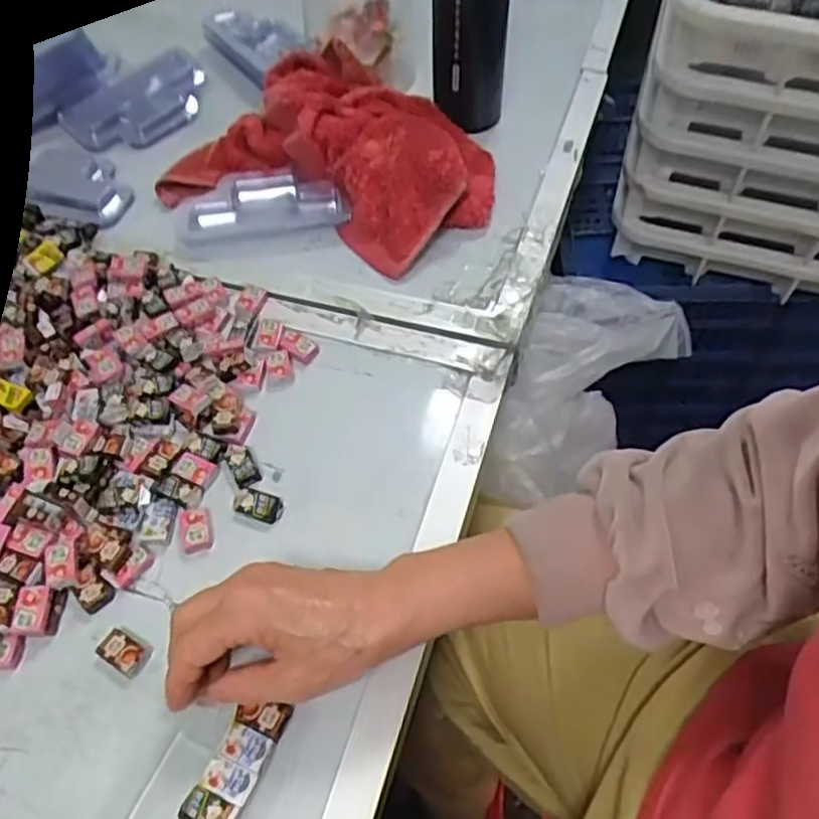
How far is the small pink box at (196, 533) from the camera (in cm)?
44.4
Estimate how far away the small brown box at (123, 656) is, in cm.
40.4
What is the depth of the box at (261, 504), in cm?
45.3
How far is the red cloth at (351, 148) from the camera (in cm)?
60.5
